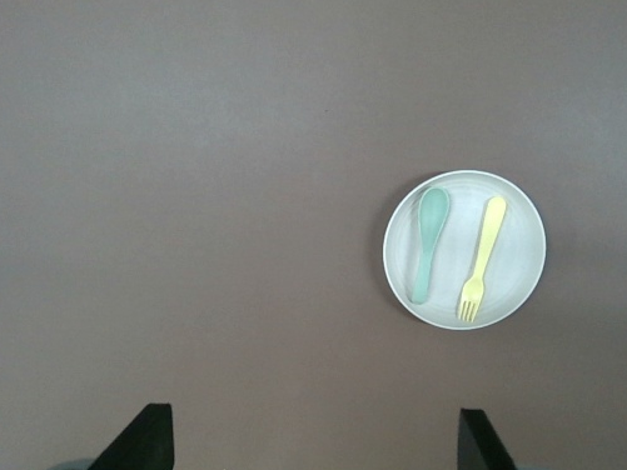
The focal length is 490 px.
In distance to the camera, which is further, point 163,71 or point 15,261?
point 15,261

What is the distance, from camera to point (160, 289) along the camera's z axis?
64.9cm

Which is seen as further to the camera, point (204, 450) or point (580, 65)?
point (204, 450)

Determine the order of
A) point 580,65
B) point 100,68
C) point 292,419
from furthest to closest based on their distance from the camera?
point 292,419
point 100,68
point 580,65

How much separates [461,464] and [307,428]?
0.555m

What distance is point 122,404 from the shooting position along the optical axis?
67.7cm

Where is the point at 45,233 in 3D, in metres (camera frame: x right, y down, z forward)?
(-0.347, -0.002, 0.652)

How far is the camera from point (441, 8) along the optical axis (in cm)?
56.9

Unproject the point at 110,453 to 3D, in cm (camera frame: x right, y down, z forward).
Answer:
(-5.1, 5.5, 12.3)

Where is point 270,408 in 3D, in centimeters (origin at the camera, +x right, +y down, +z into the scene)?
(-5.8, 23.7, 65.9)

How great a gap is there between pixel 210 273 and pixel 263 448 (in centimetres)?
25.6

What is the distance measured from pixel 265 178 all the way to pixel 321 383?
28.1cm

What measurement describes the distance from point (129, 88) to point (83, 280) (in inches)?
10.09

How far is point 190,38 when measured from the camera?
0.600 m

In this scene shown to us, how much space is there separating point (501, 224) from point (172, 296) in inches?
17.12

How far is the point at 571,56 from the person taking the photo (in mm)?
563

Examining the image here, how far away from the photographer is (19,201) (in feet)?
2.127

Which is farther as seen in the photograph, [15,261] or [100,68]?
[15,261]

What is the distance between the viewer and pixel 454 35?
0.572 metres

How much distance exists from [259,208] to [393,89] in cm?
22.1

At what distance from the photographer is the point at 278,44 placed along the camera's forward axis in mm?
592

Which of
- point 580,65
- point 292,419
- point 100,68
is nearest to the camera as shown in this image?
point 580,65

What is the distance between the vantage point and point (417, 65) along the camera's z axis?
1.906 ft
